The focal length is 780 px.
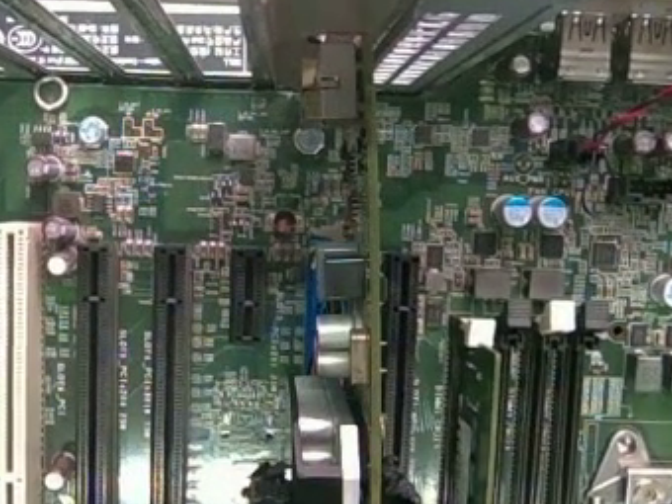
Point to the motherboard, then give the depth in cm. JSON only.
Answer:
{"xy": [155, 172], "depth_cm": 20.9}

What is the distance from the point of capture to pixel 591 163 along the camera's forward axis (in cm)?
21.3

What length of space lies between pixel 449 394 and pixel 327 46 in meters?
0.11

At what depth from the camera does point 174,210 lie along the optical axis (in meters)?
0.21

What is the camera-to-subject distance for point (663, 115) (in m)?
0.22

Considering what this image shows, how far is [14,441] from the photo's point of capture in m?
0.20

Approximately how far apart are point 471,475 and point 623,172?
94mm

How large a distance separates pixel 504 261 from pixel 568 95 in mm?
48

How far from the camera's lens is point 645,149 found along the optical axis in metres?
0.21

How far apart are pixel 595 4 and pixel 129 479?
17.3 centimetres

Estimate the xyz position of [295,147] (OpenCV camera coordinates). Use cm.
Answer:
(-1.1, -2.8, 21.0)

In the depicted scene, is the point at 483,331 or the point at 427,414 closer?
the point at 483,331

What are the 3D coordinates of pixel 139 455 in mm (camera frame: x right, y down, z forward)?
(-55, 57, 213)

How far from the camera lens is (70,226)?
0.660ft

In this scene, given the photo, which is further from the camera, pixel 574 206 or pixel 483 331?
pixel 574 206

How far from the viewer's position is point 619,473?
0.736 ft

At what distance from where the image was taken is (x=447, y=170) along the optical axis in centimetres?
21.5
